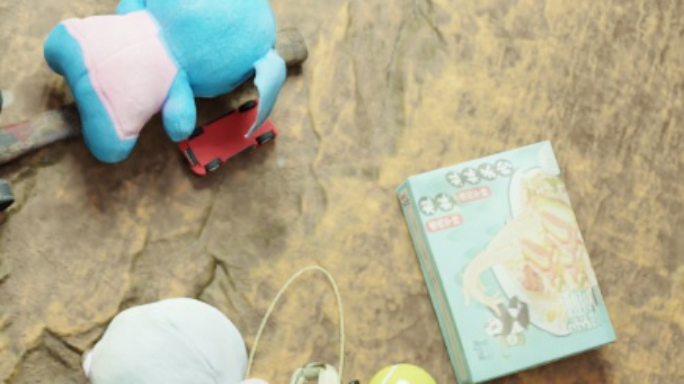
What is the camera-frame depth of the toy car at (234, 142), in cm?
126.8
